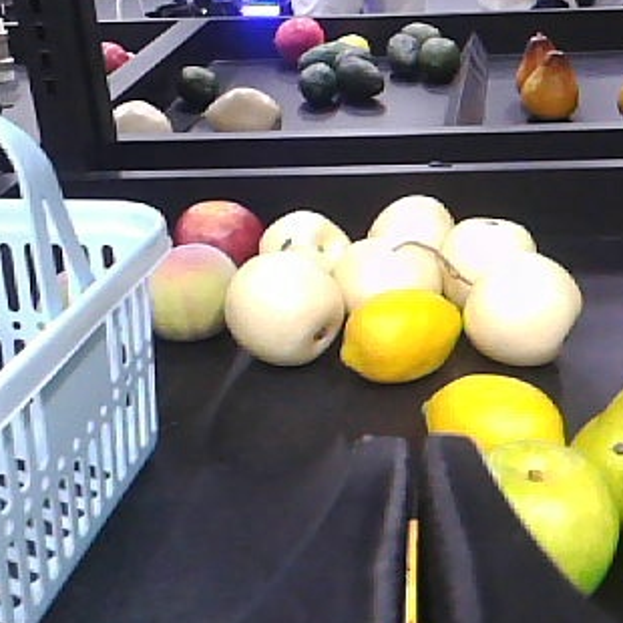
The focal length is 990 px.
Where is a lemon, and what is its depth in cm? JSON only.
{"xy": [400, 334], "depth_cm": 67.5}
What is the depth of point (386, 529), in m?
0.093
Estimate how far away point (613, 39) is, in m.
1.684
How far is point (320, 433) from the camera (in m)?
0.650
